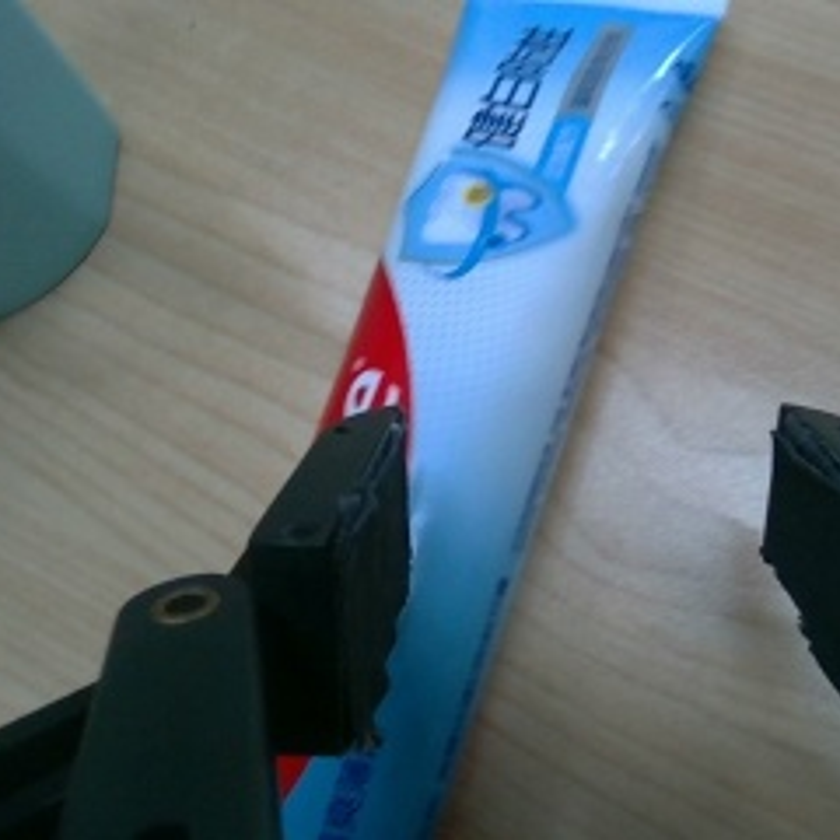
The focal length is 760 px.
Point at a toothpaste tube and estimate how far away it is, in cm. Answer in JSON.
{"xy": [572, 71], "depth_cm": 14.6}
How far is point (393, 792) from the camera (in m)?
0.099
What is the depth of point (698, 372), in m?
0.144
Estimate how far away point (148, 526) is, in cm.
15.5
